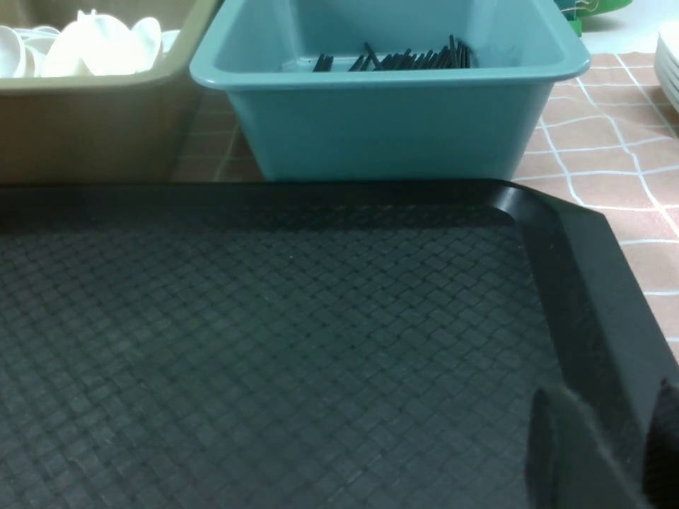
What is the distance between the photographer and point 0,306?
35.4cm

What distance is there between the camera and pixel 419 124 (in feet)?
1.257

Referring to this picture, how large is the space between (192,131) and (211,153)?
0.131 ft

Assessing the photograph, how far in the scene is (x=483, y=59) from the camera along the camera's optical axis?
565 mm

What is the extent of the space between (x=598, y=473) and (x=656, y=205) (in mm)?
364

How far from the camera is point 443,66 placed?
1.852 feet

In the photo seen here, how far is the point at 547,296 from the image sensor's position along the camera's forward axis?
1.069 ft

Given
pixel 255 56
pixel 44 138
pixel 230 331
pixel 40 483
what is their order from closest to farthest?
pixel 40 483, pixel 230 331, pixel 44 138, pixel 255 56

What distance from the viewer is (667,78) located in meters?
0.498

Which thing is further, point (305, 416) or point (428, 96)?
point (428, 96)

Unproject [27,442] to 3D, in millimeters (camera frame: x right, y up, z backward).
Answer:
(-132, -80, -281)

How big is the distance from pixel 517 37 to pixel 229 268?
274mm

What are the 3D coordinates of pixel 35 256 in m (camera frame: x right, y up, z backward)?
(-0.177, -0.001, -0.389)

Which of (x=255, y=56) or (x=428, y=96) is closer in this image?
(x=428, y=96)

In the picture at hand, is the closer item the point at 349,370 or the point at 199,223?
the point at 349,370

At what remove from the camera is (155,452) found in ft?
0.893

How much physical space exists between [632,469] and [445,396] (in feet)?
0.272

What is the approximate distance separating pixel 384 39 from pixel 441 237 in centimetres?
30.2

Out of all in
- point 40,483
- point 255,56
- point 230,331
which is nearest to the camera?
point 40,483

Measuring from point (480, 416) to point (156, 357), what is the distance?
156mm

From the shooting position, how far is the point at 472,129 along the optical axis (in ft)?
1.267

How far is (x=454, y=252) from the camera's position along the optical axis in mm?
366

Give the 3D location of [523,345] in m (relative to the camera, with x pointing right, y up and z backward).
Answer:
(0.089, -0.044, -0.305)
